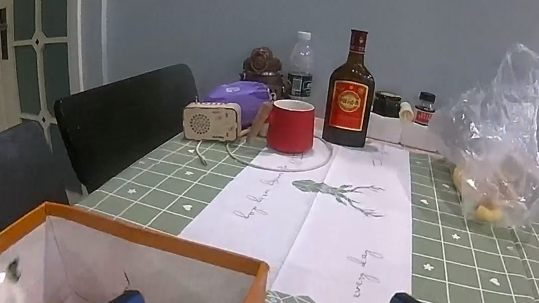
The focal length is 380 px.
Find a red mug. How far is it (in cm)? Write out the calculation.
Pixel: (291, 126)
Edges: (268, 125), (313, 128)
Size in the image = √((313 - 268)² + (128 - 125)²) = 45 px
True size ≈ 8.4 cm
Distance = focal length × true size / size in the image = 380 × 8.4 / 45 = 70.9 cm
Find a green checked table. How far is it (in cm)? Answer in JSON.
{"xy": [475, 269], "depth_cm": 43.9}
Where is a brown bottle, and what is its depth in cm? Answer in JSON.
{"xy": [349, 93], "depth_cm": 72.8}
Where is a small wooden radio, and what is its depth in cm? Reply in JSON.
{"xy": [212, 121], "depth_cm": 71.5}
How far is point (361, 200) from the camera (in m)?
0.58
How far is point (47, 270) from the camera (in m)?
0.30
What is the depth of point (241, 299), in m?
0.27
